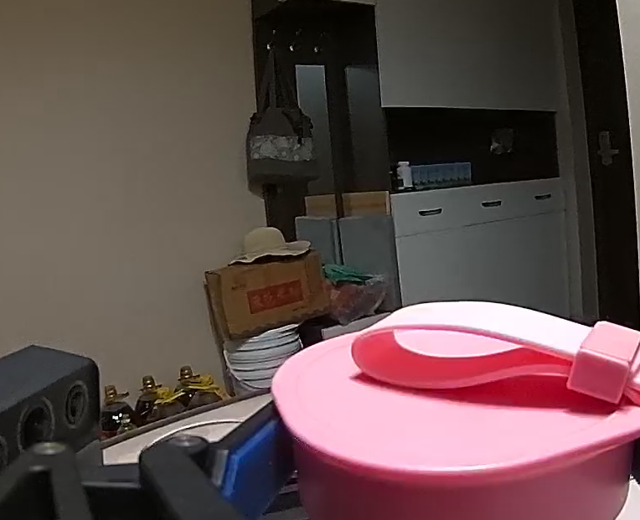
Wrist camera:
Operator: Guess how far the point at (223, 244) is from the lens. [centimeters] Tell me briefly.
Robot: It's about 233 cm away.
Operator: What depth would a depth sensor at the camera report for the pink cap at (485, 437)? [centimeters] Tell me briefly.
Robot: Depth: 10 cm.
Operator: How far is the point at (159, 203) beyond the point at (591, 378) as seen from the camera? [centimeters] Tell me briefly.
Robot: The gap is 212 cm.
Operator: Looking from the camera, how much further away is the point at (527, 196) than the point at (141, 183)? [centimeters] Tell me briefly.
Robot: Roughly 38 cm farther from the camera.
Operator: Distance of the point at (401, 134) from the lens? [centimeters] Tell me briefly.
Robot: Approximately 244 cm.
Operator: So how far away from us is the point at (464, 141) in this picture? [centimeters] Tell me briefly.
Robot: 255 cm from the camera.
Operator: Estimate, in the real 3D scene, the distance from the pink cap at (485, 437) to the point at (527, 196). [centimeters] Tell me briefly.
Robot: It comes to 264 cm.
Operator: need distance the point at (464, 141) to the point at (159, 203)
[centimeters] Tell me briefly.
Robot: I get 127 cm.
